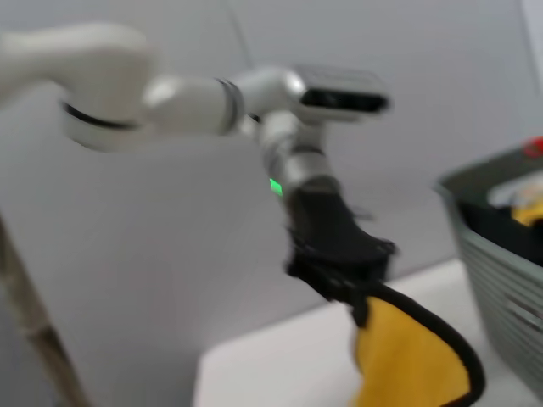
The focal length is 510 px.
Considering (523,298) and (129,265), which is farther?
(129,265)

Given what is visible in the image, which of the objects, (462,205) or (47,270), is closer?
(462,205)

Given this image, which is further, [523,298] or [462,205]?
[462,205]

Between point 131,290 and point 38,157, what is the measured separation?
23.3 centimetres

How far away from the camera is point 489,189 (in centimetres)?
56.6

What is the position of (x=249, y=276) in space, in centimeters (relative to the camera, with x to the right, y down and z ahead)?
(-4.2, 11.1, 79.1)

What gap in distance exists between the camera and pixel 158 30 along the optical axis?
71.3 centimetres

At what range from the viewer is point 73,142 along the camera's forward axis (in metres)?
0.728

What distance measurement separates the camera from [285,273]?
79.4 centimetres

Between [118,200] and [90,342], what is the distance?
0.744 feet

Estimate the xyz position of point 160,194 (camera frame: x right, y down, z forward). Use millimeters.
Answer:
(-170, -15, 754)

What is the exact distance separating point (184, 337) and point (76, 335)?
0.160 m

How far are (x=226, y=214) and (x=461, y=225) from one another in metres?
0.376

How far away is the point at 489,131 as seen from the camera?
77.6 centimetres

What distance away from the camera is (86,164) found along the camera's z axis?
73.6 cm

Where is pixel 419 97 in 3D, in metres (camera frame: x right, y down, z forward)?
(0.209, -0.157, 0.758)

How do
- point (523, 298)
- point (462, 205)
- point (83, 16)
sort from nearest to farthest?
point (523, 298)
point (462, 205)
point (83, 16)

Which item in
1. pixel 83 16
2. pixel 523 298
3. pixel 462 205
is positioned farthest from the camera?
pixel 83 16

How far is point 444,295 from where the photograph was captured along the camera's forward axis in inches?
27.28

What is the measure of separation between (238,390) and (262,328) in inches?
6.00

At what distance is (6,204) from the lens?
734 mm

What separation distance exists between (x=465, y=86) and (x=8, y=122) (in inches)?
25.65

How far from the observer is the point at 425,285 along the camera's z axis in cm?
73.9
